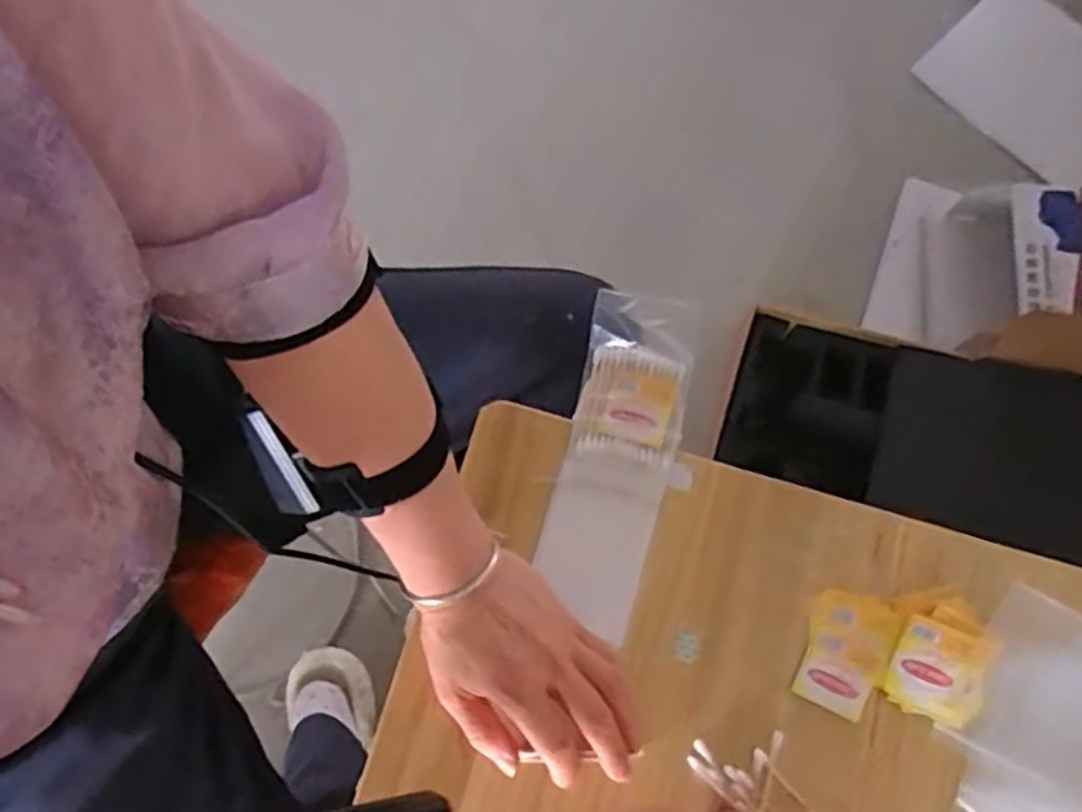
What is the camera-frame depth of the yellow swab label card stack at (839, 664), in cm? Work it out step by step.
Opposite edges: (863, 594), (823, 710)
Physical size parallel to the image plane ~ 7.4 cm
Size in the image = sqrt((863 - 823)**2 + (710 - 594)**2) = 123 px
Focal length ~ 780 px
Depth = focal length * physical size / size in the image = 780 * 7.4 / 123 = 46.9 cm
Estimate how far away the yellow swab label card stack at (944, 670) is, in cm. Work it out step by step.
Opposite edges: (959, 598), (934, 726)
Physical size parallel to the image plane ~ 7.9 cm
Size in the image = sqrt((959 - 934)**2 + (726 - 598)**2) = 130 px
Depth = focal length * physical size / size in the image = 780 * 7.9 / 130 = 47.4 cm
